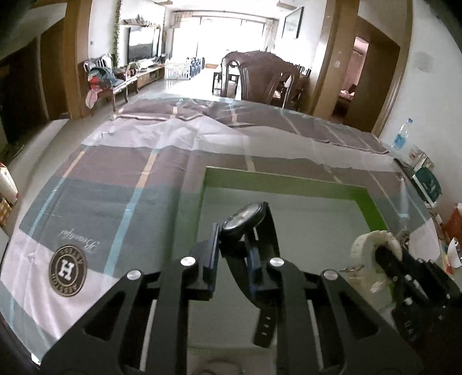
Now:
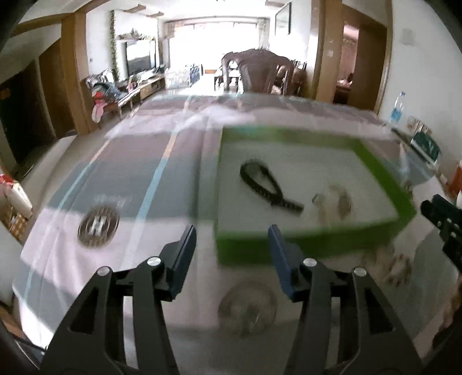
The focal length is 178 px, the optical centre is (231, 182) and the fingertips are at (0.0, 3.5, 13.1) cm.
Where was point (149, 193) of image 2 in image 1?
[117, 238]
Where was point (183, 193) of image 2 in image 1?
[155, 245]
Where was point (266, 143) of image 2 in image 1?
[257, 183]
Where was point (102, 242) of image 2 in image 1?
[73, 290]
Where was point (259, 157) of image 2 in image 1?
[248, 200]
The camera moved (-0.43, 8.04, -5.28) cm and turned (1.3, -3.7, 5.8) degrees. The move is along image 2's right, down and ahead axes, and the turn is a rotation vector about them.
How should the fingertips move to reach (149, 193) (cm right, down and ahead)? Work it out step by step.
In image 1: (117, 238)
Lens distortion: too large to triangulate
Depth by eye ≈ 26.3 cm
Right of the camera ≈ -13.2 cm
Down from the camera ≈ 1.7 cm
From the fingertips = (right, down, depth) - fingertips = (-13.2, 1.7, 26.3) - (0.0, 3.5, 13.1) = (-13.2, -1.8, 13.2) cm
If I closed now, would that point be between the fingertips? no
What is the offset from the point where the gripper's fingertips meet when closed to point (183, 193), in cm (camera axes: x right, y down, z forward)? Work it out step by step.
In image 1: (155, 245)
Lens distortion: too large to triangulate
Depth by eye ≈ 26.5 cm
Right of the camera ≈ -7.3 cm
Down from the camera ≈ 1.7 cm
From the fingertips = (right, down, depth) - fingertips = (-7.3, 1.7, 26.5) - (0.0, 3.5, 13.1) = (-7.3, -1.8, 13.4) cm
If I closed now, would that point be between the fingertips? no
